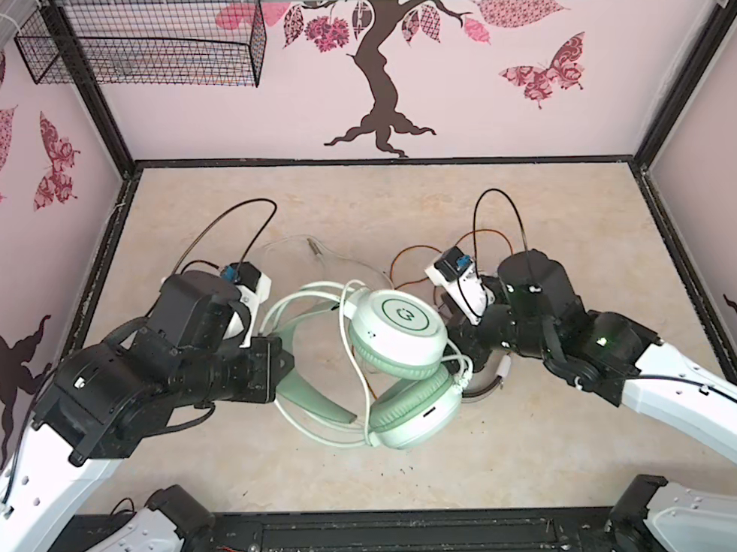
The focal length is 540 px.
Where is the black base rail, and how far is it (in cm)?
(445, 550), 76.8 cm
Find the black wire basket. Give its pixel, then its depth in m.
(202, 40), 0.807 m
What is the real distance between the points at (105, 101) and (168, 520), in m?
0.81
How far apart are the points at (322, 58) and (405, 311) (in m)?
0.68
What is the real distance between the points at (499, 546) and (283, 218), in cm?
68.7
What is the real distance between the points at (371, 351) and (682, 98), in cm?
94.5
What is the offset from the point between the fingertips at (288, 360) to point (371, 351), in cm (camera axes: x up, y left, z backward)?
4.7, -10.0, 14.4
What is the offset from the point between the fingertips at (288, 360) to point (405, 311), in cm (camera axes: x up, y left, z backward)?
7.9, -13.5, 10.7
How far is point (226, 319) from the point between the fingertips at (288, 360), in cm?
19.6
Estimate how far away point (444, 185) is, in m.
1.20
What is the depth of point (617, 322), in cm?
57.1
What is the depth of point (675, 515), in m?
0.61
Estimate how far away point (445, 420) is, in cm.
53.7
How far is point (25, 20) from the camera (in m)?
0.85
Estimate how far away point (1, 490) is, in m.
0.40
